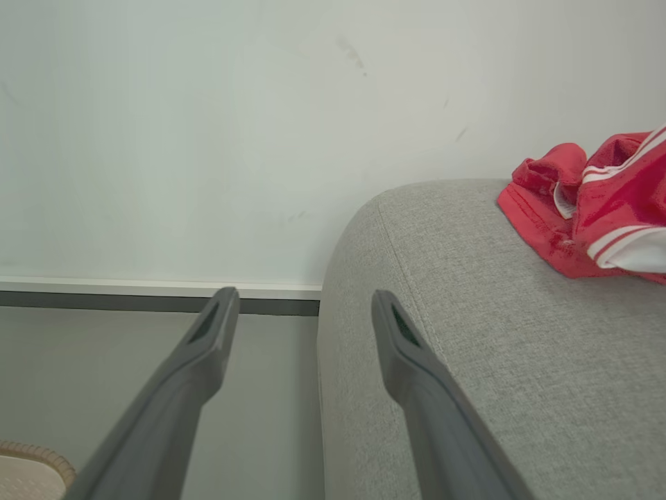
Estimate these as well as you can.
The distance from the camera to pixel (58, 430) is 393 mm.
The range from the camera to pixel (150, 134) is 434 mm.
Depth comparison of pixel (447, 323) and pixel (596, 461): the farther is pixel (447, 323).
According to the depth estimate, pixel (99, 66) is 385 mm from the camera.
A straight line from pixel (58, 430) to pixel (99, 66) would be 464 mm long.
